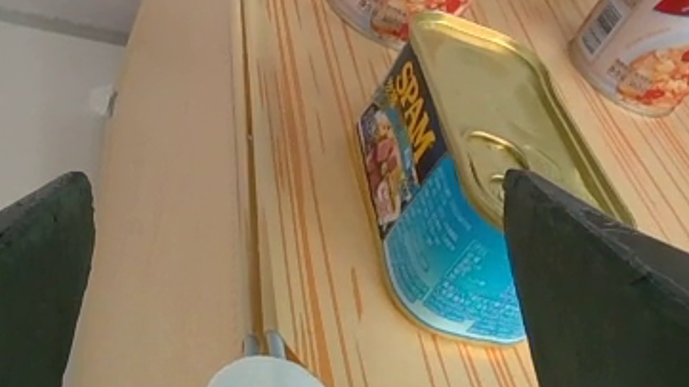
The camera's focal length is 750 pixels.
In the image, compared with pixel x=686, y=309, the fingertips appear higher.
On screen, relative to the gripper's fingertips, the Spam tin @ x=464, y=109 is higher.
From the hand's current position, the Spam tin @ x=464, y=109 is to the right.
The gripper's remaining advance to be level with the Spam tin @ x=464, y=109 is 5.7 cm.
